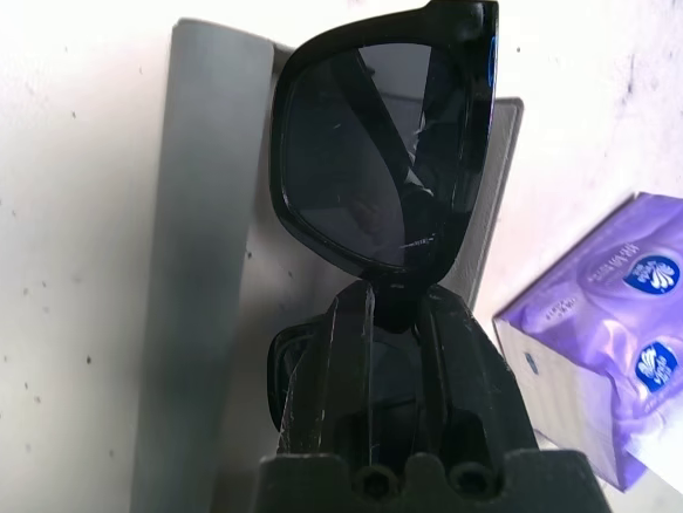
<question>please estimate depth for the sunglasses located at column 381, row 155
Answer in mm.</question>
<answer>111 mm</answer>
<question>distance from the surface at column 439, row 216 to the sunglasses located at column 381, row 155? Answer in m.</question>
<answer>0.020 m</answer>
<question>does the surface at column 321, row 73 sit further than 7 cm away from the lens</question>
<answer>yes</answer>
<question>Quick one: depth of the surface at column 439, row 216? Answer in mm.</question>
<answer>110 mm</answer>
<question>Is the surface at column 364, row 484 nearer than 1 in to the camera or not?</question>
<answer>no</answer>
